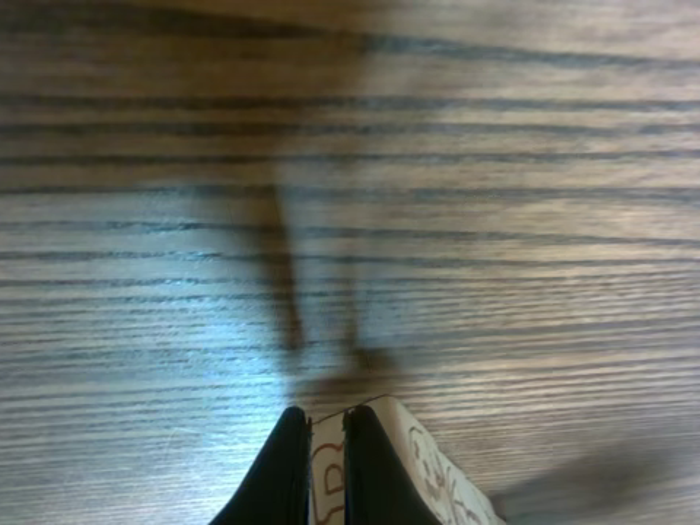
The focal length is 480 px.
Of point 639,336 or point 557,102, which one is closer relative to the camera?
point 557,102

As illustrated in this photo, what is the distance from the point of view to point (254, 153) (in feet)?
0.213

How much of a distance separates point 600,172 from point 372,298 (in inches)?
1.69

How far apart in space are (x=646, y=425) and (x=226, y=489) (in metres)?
0.127

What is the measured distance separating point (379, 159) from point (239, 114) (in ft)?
0.068

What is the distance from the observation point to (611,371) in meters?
0.121

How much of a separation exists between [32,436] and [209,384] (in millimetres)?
44

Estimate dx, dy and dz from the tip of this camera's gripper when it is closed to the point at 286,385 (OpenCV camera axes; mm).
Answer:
(-7, -7, 8)

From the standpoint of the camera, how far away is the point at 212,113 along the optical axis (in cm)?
6.0

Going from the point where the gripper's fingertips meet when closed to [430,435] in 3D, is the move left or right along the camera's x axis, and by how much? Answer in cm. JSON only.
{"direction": "right", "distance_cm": 2.8}

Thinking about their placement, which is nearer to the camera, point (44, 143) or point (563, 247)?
point (44, 143)

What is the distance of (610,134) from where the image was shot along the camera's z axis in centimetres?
7.3

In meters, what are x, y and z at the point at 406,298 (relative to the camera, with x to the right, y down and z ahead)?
(0.010, 0.007, 0.090)

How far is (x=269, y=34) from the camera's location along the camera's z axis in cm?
5.5

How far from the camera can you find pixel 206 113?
0.060 m

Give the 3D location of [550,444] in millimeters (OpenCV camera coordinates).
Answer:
(60, 55, 146)

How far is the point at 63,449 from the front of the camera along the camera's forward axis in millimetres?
107

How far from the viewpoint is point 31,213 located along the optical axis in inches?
2.55

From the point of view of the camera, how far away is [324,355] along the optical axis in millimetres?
98

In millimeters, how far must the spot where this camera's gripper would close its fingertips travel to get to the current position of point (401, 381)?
24

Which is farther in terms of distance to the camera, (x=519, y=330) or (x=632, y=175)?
(x=519, y=330)

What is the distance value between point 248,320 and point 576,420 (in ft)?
0.338

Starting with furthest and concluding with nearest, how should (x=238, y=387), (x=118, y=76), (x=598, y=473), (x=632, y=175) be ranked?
(x=598, y=473)
(x=238, y=387)
(x=632, y=175)
(x=118, y=76)

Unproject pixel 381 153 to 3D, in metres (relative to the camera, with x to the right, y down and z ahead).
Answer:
(0.004, -0.016, 0.068)

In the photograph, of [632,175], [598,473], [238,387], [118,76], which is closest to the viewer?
[118,76]

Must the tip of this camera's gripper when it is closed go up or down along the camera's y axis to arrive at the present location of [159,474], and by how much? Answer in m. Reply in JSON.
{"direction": "down", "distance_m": 0.022}

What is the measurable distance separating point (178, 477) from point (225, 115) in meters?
0.104
